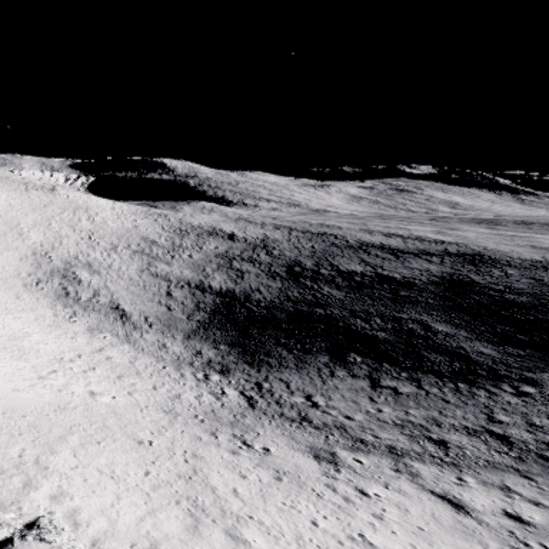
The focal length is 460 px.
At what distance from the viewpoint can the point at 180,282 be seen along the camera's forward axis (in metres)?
61.2

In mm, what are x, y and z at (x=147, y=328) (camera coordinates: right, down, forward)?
(-13806, 5771, 48372)

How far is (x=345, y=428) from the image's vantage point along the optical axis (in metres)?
28.8

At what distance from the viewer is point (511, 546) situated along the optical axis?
16.6 m

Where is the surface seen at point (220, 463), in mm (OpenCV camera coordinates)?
(-2562, 8560, 21190)

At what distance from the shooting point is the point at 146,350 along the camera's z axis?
42.4 metres

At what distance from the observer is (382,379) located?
3799 centimetres

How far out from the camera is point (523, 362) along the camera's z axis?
4094 cm

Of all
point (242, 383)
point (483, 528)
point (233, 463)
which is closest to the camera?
point (483, 528)

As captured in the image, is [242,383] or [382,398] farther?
[242,383]

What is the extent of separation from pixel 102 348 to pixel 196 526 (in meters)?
28.2

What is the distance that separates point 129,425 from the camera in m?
24.1

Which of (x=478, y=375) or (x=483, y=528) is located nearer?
(x=483, y=528)

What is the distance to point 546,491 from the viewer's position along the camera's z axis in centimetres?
2132

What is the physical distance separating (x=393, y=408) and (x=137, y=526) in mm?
22398

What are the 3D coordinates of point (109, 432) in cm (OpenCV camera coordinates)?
(-815, 770, 2203)

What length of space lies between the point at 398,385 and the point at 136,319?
1100 inches

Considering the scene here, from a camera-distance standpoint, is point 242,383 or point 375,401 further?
point 242,383

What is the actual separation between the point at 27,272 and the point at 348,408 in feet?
131

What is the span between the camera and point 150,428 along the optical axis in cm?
2467

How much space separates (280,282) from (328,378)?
91.4ft

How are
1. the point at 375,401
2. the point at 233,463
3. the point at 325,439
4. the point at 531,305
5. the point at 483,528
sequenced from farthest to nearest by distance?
the point at 531,305
the point at 375,401
the point at 325,439
the point at 233,463
the point at 483,528

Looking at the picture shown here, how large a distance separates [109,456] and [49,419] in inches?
169
